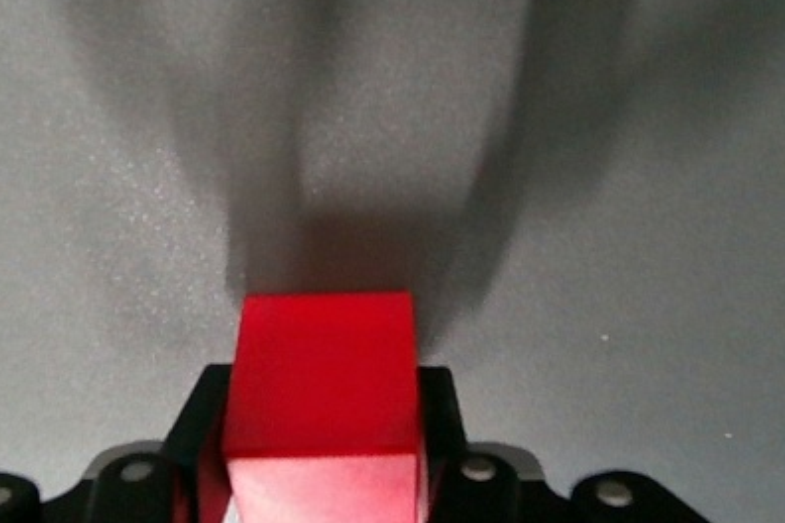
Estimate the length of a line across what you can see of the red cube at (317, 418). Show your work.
Real size: about 3.4 cm
Endpoints: (226, 421), (418, 416)
Apparent size = sqrt((418 - 226)^2 + (421 - 416)^2) = 192 px
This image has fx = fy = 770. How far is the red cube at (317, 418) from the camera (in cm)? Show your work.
Depth = focal length * real size / apparent size = 770 * 3.4 / 192 = 13.6 cm
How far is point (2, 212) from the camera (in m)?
0.142
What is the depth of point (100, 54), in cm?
12.1
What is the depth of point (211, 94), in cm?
12.6
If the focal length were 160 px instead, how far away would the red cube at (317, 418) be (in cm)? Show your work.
Depth = focal length * real size / apparent size = 160 * 3.4 / 192 = 2.8 cm
